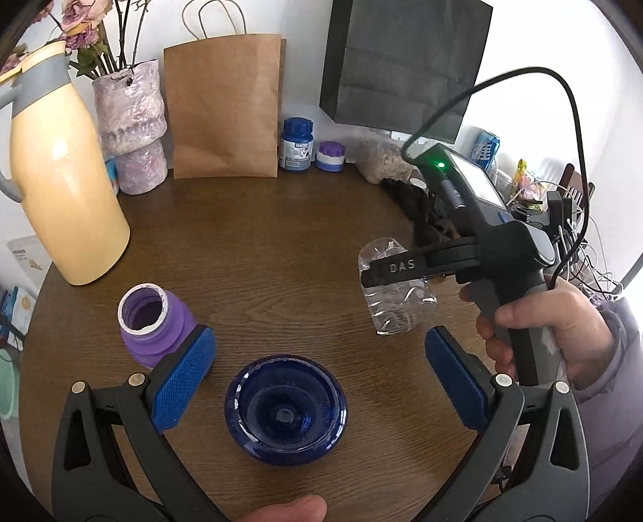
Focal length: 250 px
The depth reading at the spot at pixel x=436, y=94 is 12.9 in.
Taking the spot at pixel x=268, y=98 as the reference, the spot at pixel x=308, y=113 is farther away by 3.5 in.
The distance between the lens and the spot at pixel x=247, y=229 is 13.3 in.
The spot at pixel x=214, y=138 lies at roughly 14.6 in from the camera.
